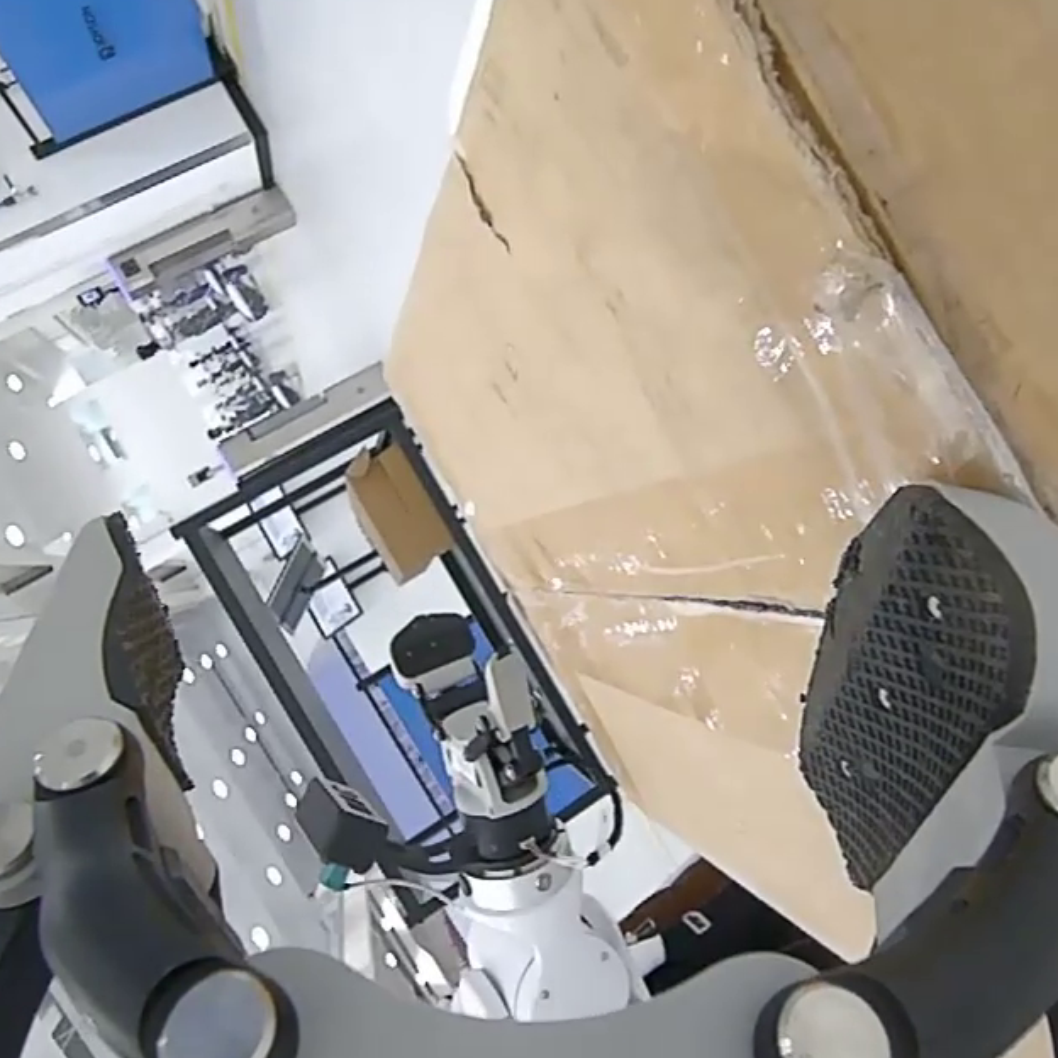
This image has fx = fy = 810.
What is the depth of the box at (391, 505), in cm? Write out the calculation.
Real span ~ 21.4 cm
Edges: (362, 452), (425, 565)
Apparent span = sqrt((425 - 362)**2 + (565 - 452)**2) = 129 px
Distance = focal length * real span / apparent span = 810 * 21.4 / 129 = 134.4 cm
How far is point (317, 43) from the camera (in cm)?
284.1
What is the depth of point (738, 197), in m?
0.103
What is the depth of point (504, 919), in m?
0.494
